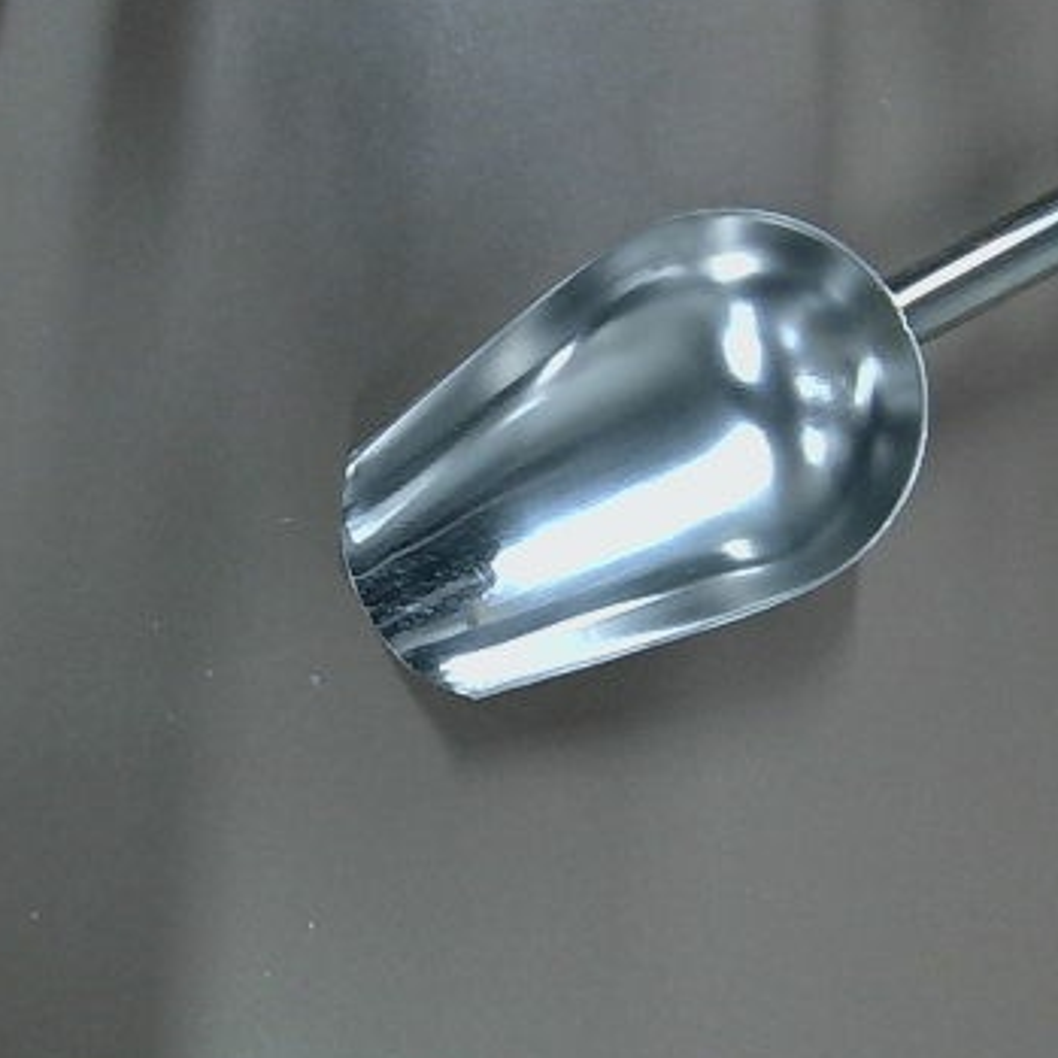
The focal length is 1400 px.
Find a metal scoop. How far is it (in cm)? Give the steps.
Location: (686, 438)
Edges: (714, 212), (891, 516)
Size in pixels = sqrt((891 - 714)**2 + (516 - 212)**2) = 352 px
Real size ~ 8.5 cm
Depth = focal length * real size / size in pixels = 1400 * 8.5 / 352 = 33.8 cm
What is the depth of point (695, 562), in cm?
34.9
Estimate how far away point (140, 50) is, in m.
0.381
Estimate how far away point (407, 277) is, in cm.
37.8
